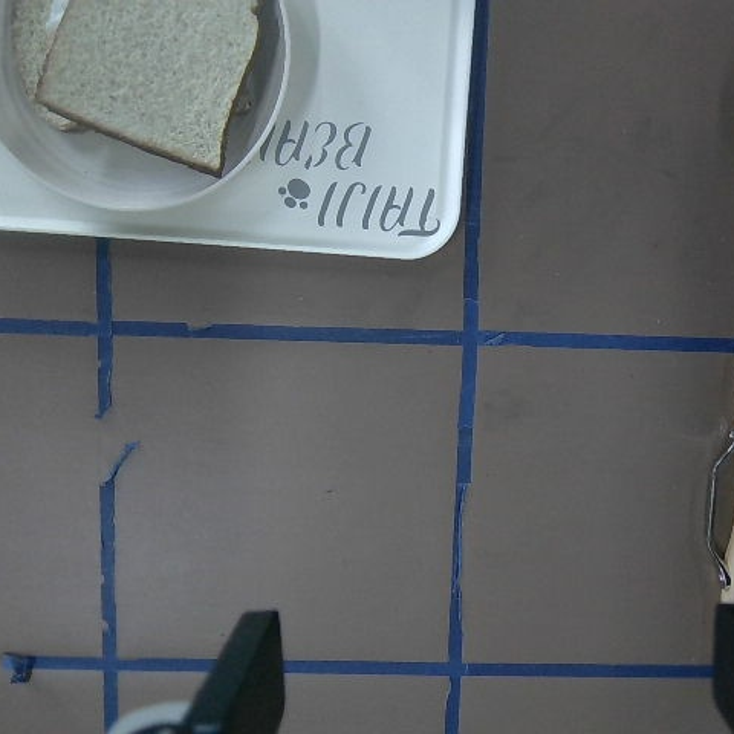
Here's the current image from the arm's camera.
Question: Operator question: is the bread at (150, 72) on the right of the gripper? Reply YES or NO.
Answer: NO

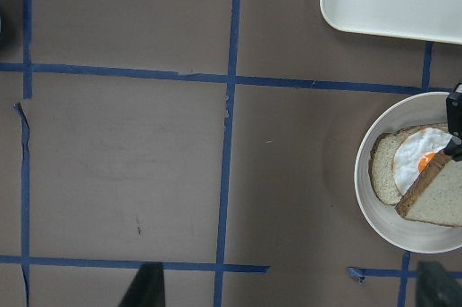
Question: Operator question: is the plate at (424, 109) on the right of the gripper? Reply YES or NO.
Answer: YES

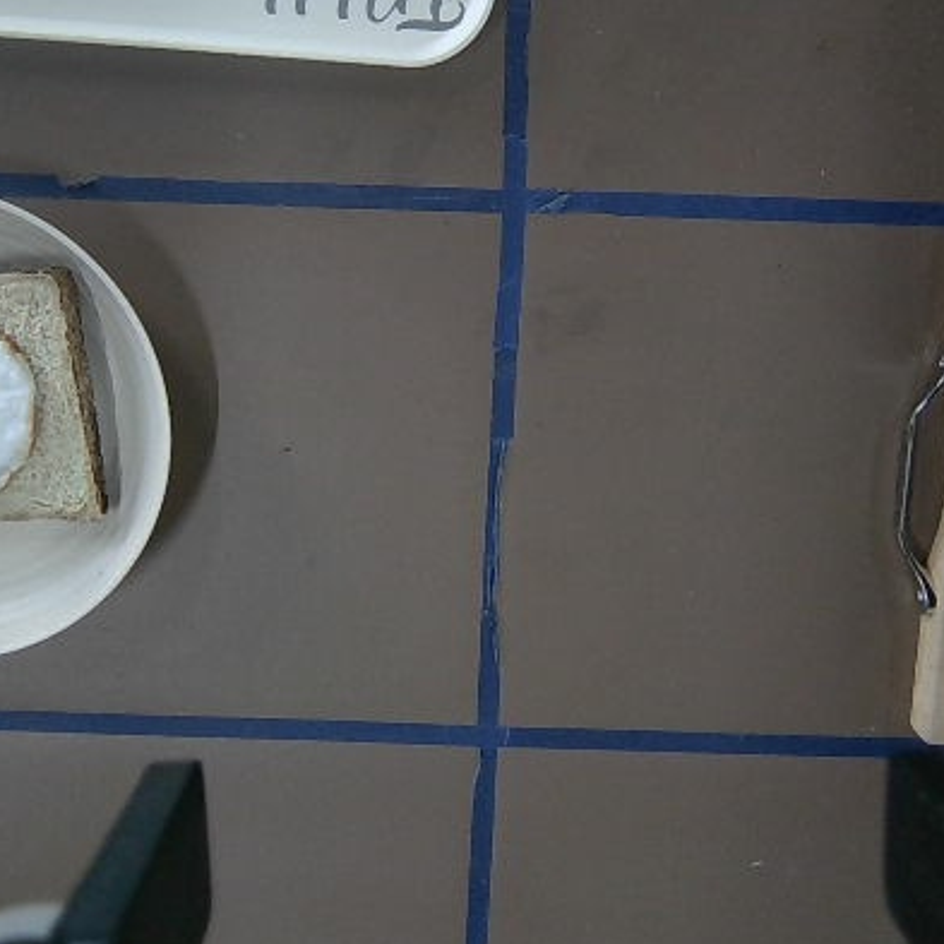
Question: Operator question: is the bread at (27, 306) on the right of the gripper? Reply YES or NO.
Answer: NO

